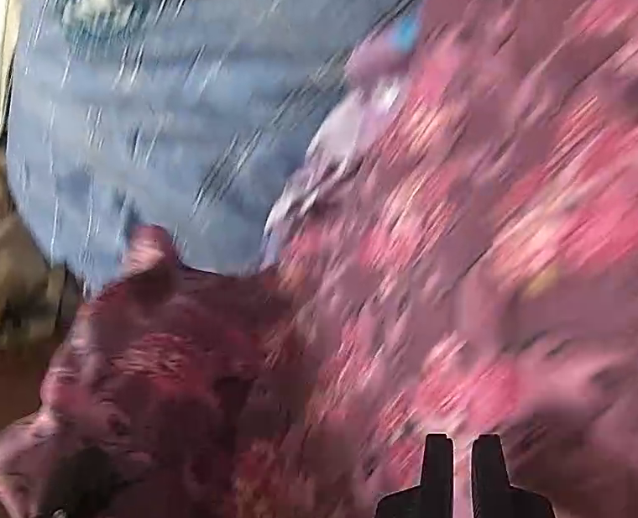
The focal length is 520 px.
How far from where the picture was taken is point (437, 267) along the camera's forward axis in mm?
196

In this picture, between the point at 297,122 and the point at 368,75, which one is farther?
the point at 297,122

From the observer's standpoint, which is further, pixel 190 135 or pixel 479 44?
pixel 190 135

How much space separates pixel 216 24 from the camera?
369mm

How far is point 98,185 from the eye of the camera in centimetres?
59.5

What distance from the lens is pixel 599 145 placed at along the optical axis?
0.134 metres

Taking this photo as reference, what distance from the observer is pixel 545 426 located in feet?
0.414

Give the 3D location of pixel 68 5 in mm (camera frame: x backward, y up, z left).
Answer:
(-419, 246, 259)

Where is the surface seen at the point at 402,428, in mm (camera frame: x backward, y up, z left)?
(-185, -64, -30)

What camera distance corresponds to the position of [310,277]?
332 mm

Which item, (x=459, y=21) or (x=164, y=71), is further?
(x=164, y=71)

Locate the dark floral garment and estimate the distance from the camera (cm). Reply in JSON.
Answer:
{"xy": [566, 259], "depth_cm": 13.3}

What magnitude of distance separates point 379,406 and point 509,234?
93mm

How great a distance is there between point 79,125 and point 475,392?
1.738ft

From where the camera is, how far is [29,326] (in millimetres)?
819

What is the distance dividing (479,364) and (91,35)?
1.519 feet

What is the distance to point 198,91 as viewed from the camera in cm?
41.9

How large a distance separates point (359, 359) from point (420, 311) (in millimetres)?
52
